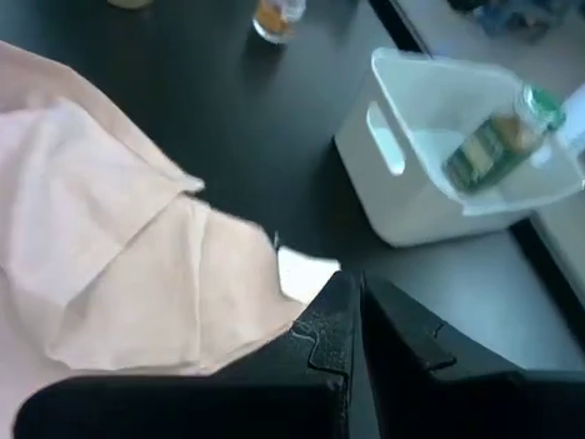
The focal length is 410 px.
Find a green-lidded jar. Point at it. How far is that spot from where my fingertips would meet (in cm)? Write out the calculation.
Where the fingertips would meet: at (365, 290), depth ≈ 10.9 cm
Green-lidded jar: at (504, 141), depth ≈ 34.5 cm
Forward = object depth - fingertip depth = 34.5 - 10.9 = 23.6 cm
Right of the fingertips ≈ 14.2 cm
Down from the fingertips ≈ -8.6 cm
Distance = √(forward² + right² + down²) = √(23.6² + 14.2² + (-8.6)²) = 28.9 cm
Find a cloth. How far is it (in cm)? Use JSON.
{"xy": [95, 275], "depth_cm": 20.6}
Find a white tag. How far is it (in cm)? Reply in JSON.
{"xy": [306, 270], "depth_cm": 27.8}
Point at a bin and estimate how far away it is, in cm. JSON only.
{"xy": [429, 98], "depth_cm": 38.5}
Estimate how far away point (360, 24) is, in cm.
50.1
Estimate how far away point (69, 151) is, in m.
0.228
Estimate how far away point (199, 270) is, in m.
0.237
